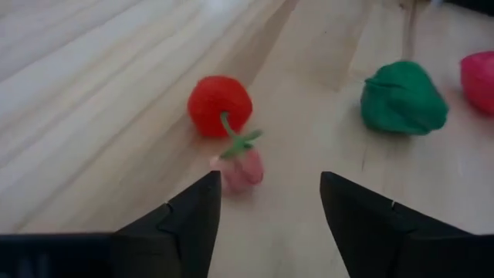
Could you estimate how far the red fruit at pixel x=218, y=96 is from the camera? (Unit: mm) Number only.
145
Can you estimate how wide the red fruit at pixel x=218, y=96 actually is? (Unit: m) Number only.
0.038
